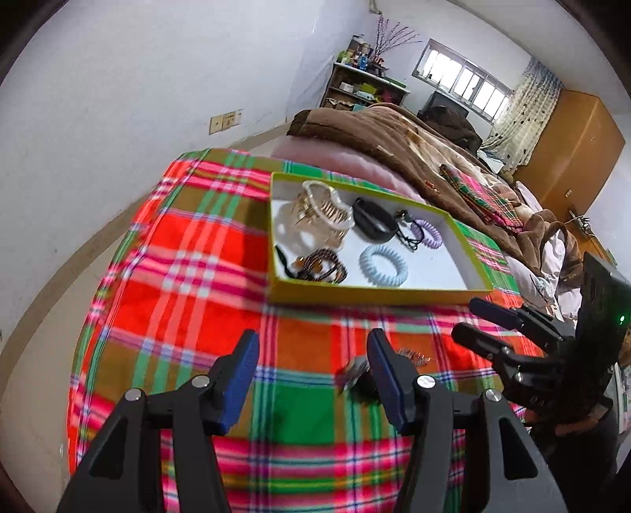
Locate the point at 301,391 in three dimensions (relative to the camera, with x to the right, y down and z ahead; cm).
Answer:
(-0.7, 8.3, 15.5)

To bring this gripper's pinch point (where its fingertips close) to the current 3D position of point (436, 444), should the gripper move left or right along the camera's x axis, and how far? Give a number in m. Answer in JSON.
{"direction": "right", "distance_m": 0.034}

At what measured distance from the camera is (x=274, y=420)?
0.14 meters

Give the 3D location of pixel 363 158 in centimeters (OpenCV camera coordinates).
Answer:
(11.0, -24.2, 47.3)

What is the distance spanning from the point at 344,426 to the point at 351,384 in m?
0.03

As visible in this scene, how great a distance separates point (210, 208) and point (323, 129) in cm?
36.5

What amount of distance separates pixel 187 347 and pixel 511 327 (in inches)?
10.98

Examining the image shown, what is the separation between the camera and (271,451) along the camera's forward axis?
12.3 cm

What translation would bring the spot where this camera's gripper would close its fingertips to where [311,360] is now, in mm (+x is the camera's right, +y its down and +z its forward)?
(0, 31, 42)

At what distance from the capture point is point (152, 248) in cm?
18.3

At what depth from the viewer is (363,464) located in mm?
130

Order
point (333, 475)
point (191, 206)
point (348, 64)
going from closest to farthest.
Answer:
point (333, 475)
point (191, 206)
point (348, 64)

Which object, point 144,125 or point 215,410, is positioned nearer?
point 215,410

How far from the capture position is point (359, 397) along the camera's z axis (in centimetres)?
16.3

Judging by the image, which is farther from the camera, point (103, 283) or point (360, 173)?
point (360, 173)

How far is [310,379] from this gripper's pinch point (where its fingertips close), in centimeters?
5.3

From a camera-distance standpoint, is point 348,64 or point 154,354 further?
point 348,64

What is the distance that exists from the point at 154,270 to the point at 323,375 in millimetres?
157

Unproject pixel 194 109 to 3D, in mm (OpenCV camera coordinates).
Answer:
(-488, -676, 759)

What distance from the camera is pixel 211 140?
0.99m

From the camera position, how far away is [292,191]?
27.5 cm

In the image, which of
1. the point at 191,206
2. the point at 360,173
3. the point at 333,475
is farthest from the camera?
the point at 360,173

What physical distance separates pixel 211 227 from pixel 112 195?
0.76 metres

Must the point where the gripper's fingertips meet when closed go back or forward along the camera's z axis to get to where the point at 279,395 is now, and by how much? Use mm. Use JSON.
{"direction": "forward", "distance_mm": 19}

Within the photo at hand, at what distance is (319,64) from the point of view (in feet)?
4.67

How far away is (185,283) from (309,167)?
0.26 metres

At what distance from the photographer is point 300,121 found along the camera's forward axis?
0.49m
